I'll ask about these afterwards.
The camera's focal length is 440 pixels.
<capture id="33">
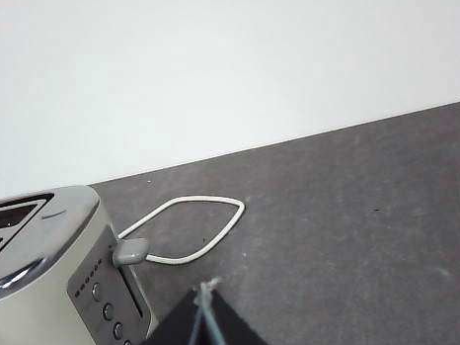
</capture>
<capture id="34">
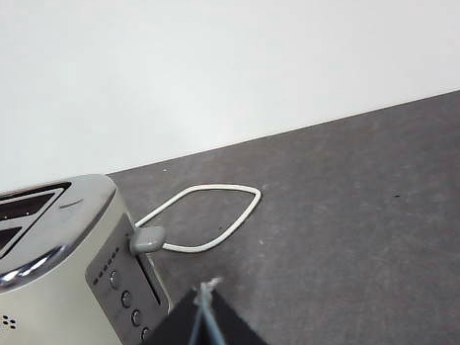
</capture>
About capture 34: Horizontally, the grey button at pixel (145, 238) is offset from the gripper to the left.
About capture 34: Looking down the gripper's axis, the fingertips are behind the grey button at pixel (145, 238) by 22.0 cm.
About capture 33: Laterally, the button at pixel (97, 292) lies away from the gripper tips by 8.6 cm left.
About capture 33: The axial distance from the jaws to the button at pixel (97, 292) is 18.1 cm.
